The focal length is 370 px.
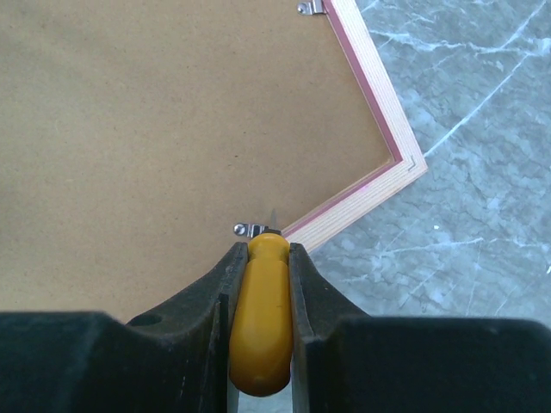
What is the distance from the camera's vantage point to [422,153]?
0.860ft

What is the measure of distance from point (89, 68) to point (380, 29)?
0.181 metres

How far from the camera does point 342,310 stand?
0.268 ft

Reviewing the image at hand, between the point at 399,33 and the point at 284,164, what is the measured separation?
0.418 ft

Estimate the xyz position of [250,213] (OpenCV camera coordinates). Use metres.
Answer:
(-0.014, 0.004, 0.212)

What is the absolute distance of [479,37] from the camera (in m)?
0.274

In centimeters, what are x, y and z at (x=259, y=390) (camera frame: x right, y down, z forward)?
(-0.4, 4.3, 8.7)

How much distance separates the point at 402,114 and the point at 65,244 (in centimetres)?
20.3

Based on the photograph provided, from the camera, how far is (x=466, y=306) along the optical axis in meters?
0.282

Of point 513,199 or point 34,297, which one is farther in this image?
point 513,199

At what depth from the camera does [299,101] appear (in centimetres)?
21.9

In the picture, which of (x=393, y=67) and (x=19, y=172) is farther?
(x=393, y=67)

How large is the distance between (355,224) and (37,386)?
0.749ft

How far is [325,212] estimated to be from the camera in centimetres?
21.7

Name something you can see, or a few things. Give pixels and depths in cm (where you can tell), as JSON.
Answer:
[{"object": "table", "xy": [514, 172], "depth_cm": 29.2}, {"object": "clip", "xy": [250, 230]}]

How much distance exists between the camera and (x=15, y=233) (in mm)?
175

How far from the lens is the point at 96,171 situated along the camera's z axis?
0.610 feet

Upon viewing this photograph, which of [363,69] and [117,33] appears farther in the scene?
[363,69]
